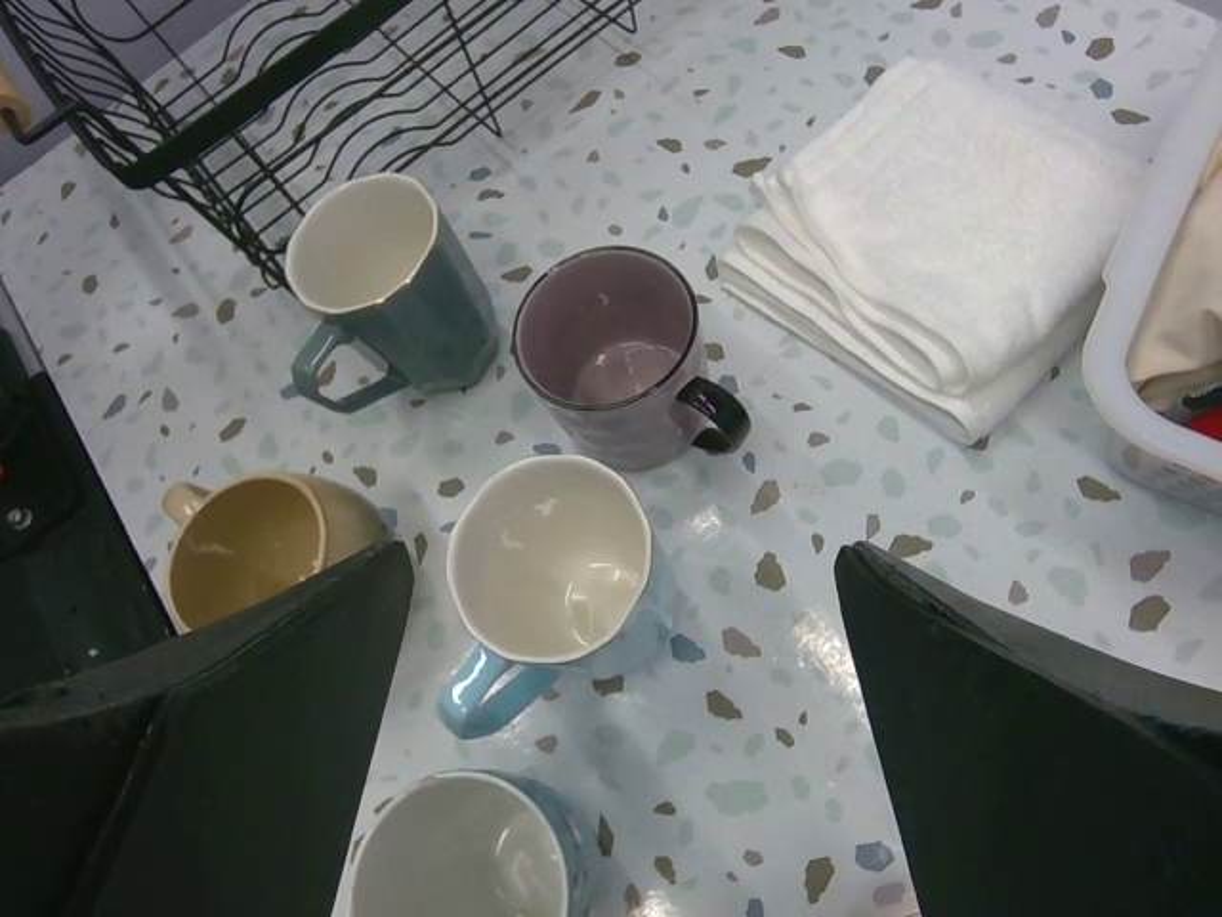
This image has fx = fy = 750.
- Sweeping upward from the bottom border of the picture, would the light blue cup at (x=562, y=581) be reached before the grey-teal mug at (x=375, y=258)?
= yes
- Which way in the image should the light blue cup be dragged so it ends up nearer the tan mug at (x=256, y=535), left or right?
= left
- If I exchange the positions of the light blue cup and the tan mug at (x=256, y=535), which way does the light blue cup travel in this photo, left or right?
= left
